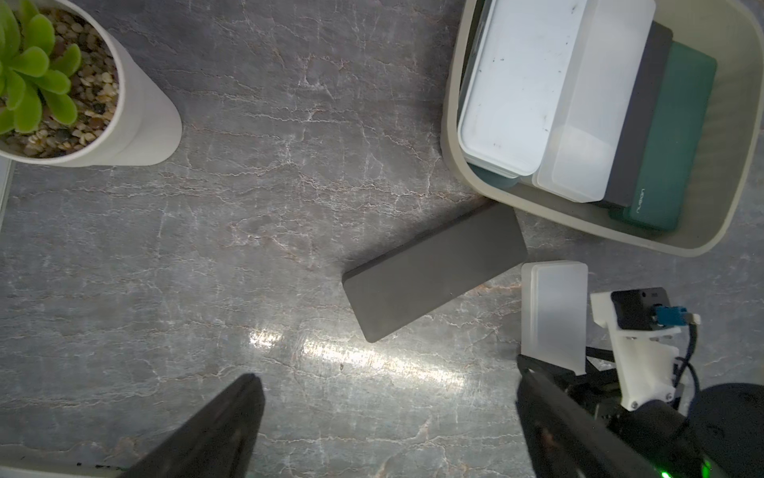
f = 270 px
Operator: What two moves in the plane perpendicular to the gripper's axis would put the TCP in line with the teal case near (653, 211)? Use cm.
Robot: Right by 32.2 centimeters; down by 3.2 centimeters.
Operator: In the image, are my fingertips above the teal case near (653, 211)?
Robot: No.
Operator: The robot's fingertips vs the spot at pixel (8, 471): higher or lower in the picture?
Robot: Higher.
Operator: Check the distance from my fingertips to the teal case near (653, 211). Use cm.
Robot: 39.8 centimeters.
